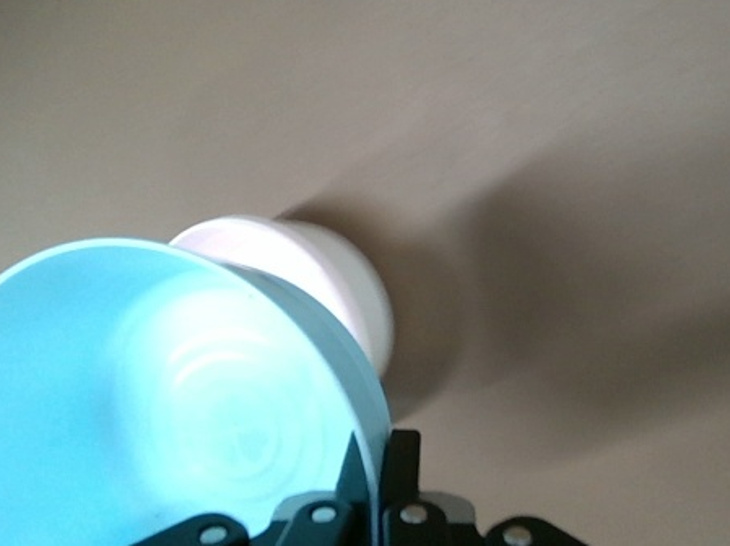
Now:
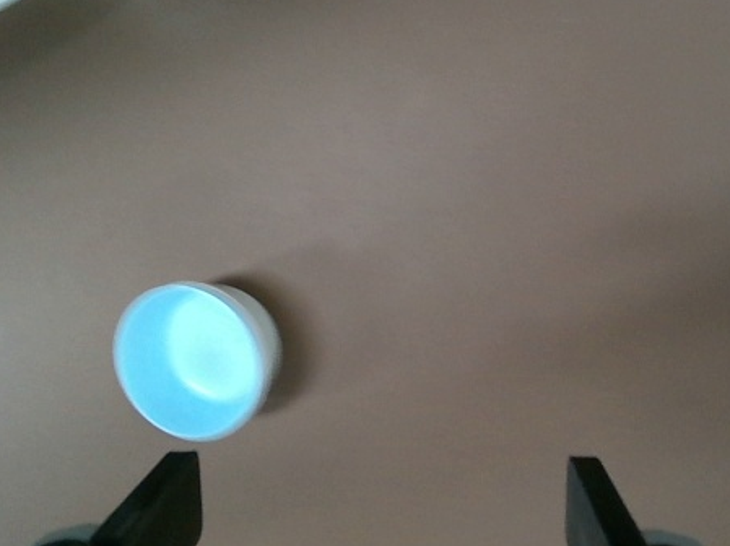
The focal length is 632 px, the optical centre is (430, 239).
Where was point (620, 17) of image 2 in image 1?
out of view
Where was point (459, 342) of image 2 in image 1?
out of view
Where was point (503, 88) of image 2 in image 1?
out of view
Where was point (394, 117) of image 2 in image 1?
out of view
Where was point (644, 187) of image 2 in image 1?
out of view
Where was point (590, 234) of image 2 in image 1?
out of view
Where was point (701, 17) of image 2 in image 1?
out of view
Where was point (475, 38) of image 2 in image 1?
out of view
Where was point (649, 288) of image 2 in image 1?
out of view
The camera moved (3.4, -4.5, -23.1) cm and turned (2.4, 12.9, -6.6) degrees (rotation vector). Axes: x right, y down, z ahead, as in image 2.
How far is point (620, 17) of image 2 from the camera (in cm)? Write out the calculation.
Match in image 1: out of view, so can't triangulate
Estimated depth ≈ 43.7 cm
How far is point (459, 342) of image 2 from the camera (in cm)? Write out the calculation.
Match in image 1: out of view, so can't triangulate
Estimated depth ≈ 49.3 cm
